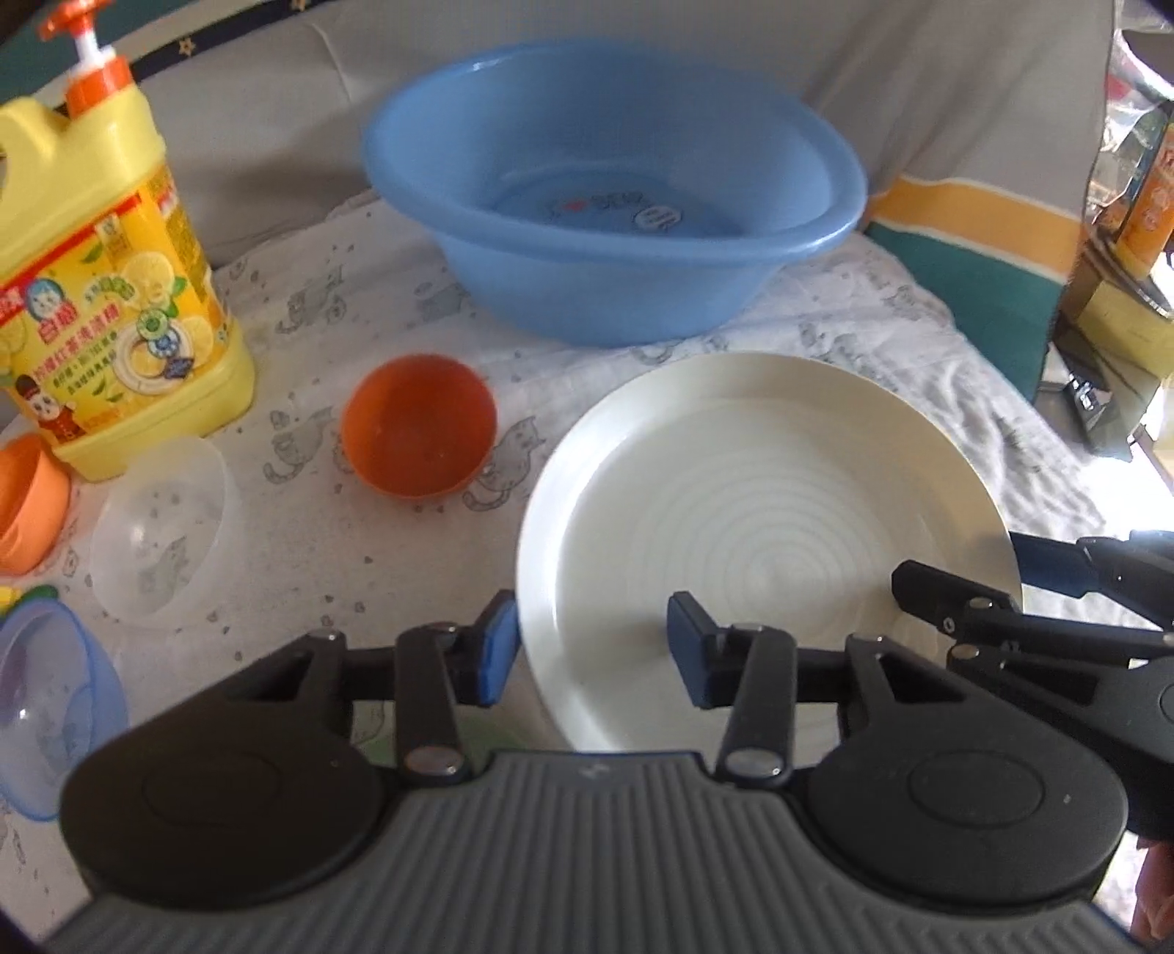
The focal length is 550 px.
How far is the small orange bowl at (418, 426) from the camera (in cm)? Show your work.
Real size: about 6.6 cm
Edge pixels: (378, 492), (460, 361)
Size in the image = sqrt((460 - 378)^2 + (492 - 361)^2) = 155 px
Distance from the camera = focal length * real size / size in the image = 550 * 6.6 / 155 = 23.4 cm
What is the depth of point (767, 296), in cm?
31.0
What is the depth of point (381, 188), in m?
0.209
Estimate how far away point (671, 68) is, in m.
0.309
